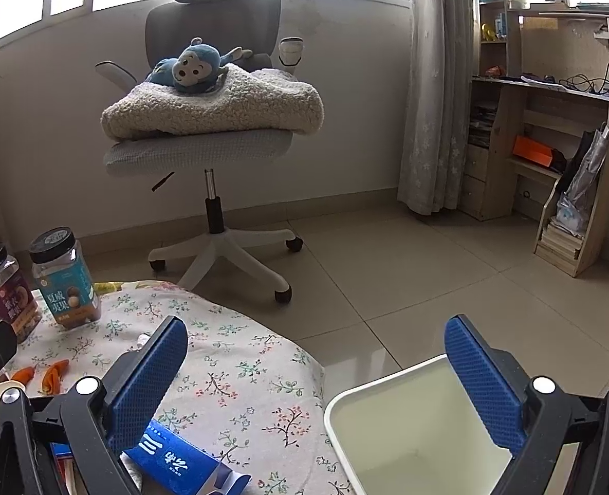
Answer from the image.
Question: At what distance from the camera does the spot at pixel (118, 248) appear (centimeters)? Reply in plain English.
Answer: The spot at pixel (118, 248) lies at roughly 128.1 cm from the camera.

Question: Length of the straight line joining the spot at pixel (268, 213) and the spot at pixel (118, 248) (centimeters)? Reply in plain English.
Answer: The straight-line distance between the spot at pixel (268, 213) and the spot at pixel (118, 248) is 73.0 cm.

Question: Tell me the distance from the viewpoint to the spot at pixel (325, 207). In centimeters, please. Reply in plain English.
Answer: The depth of the spot at pixel (325, 207) is 153.2 cm.

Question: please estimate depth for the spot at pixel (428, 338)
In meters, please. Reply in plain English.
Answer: The spot at pixel (428, 338) lies at roughly 0.777 m from the camera.

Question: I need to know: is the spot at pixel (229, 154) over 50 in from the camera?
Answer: No

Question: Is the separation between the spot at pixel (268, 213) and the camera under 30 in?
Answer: No

